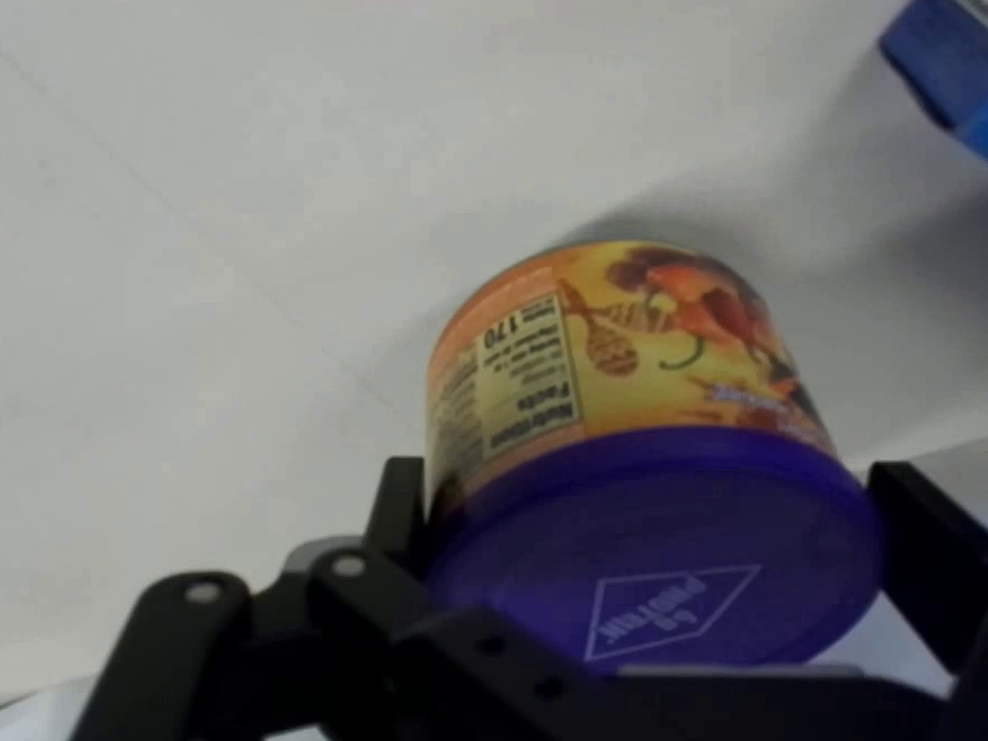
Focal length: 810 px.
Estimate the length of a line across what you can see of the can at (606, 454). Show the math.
Physical size ≈ 7.2 cm
Edges: (428, 457), (834, 451)
Size in the image = √((834 - 428)² + (457 - 451)²) = 406 px
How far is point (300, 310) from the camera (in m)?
0.213
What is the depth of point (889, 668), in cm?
22.3
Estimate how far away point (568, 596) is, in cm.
14.6
